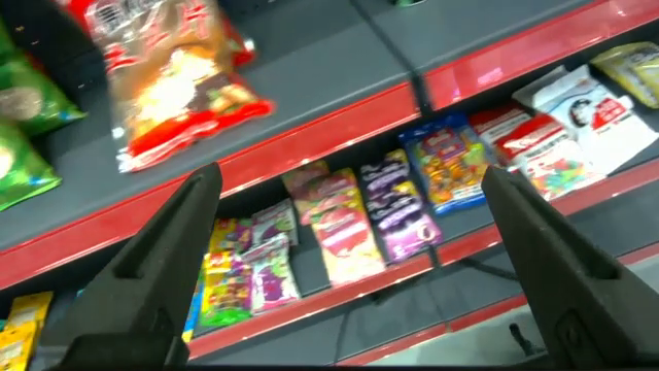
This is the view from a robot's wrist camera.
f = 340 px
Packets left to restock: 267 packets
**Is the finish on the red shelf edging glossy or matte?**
Glossy

**which one closer to camera, the spot at 256,80 or the spot at 365,264?**
The spot at 256,80.

**how far away is the red snack bag at 175,72 from the camera in this shot
Measure in centimeters.**
36.5 centimeters.

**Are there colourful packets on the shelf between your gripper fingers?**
Yes, several colourful packets are lying on the shelf there.

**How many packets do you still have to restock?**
267 packets

**camera to the spot at 609,101 distance pls
Measure in centimeters.**
69.7 centimeters.

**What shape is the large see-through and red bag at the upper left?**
Roughly rectangular and puffy

**Does the spot at 632,240 appear closer to the camera than the spot at 108,158 in this picture? Reply YES or NO.**
NO.

